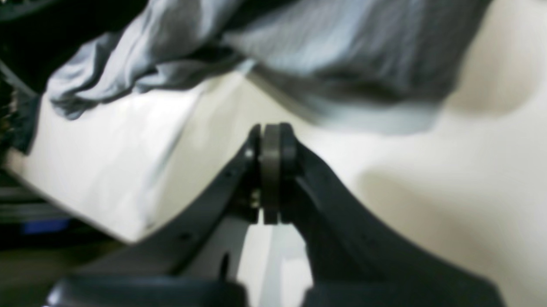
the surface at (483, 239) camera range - 10.6 cm
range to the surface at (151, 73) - 28.2 cm
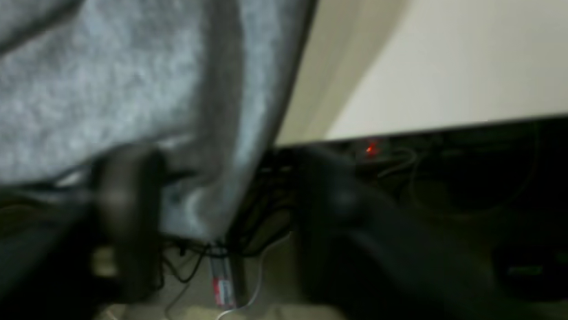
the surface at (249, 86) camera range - 11.2 cm
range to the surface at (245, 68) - 11.2 cm
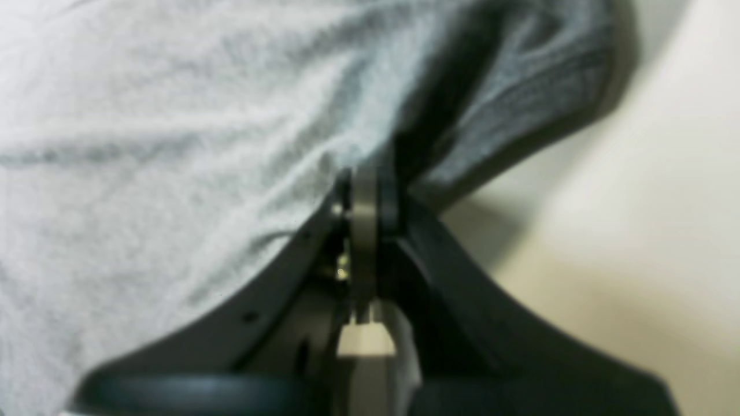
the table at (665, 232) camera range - 10.1 cm
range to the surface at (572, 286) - 10.9 cm
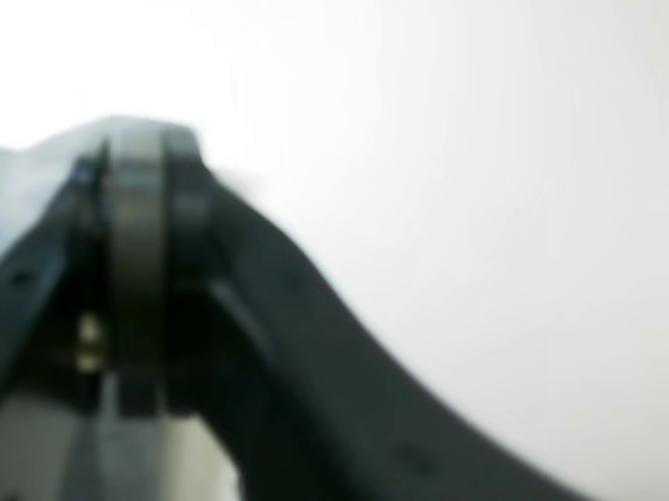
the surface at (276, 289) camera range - 8.2 cm
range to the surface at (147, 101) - 24.9 cm
